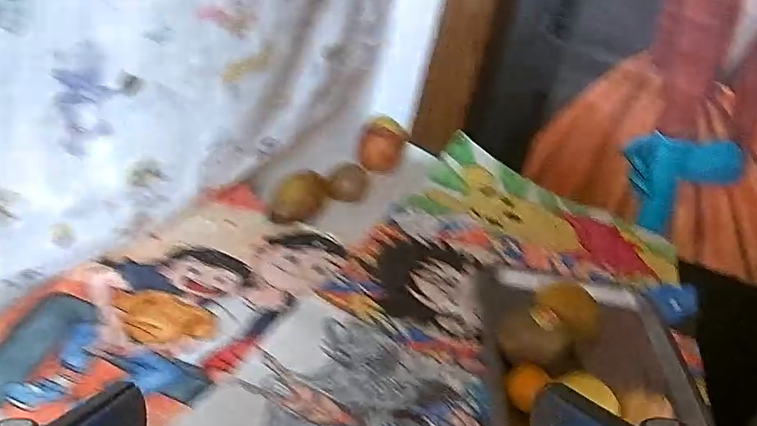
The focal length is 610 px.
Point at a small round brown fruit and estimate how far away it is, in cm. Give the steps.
Pixel: (299, 199)
Edges: (270, 200), (327, 193)
Apparent size = √((327 - 270)² + (200 - 193)²) = 57 px
Real size ≈ 5.9 cm
Depth = focal length × real size / apparent size = 610 × 5.9 / 57 = 63.1 cm
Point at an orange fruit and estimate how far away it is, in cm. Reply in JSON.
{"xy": [521, 379], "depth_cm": 42.2}
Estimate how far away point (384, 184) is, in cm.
77.7
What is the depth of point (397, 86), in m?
0.883
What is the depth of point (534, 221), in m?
0.784
